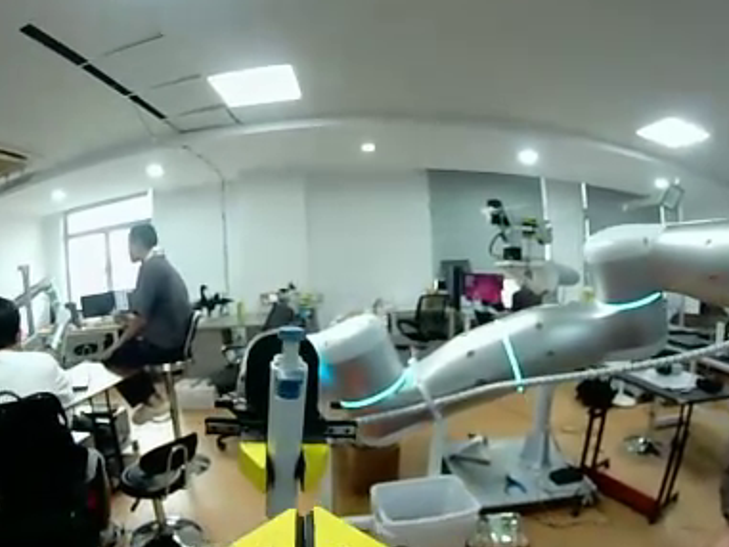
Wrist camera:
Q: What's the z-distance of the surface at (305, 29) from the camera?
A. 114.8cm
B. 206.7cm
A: B
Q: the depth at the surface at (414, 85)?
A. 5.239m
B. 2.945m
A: B
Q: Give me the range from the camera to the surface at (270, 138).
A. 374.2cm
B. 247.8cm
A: A
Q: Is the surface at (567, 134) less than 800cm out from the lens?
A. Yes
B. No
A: A
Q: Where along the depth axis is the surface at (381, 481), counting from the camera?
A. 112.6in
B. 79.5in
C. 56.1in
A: B
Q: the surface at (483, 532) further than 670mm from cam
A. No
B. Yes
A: B
